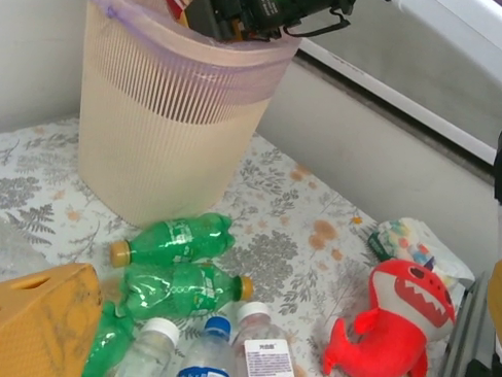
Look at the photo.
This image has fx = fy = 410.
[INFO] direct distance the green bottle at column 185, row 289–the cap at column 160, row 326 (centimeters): 5.0
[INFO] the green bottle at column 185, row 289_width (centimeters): 5.8
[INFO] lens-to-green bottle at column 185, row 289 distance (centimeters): 45.8
